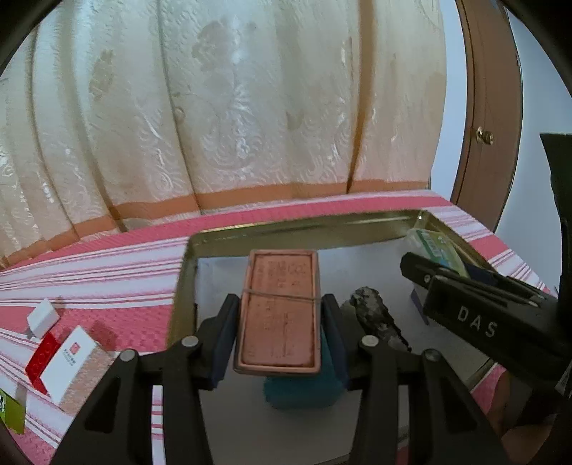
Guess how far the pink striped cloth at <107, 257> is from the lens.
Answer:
The camera is 243 millimeters from the pink striped cloth at <107, 257>.
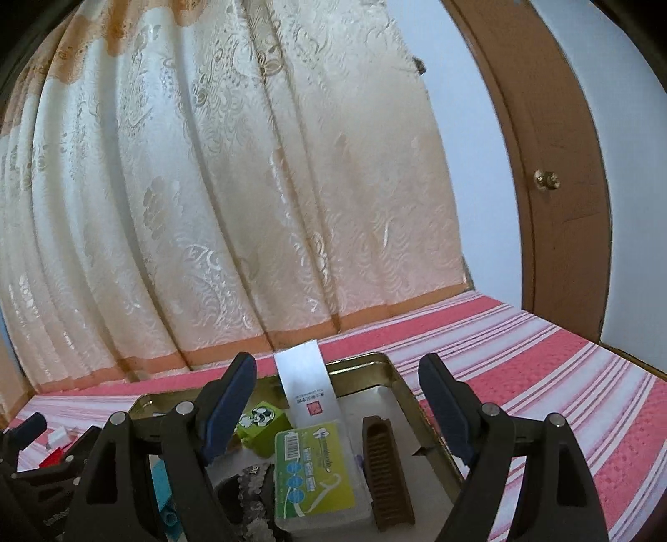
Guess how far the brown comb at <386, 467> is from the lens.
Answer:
The camera is 140 millimeters from the brown comb at <386, 467>.
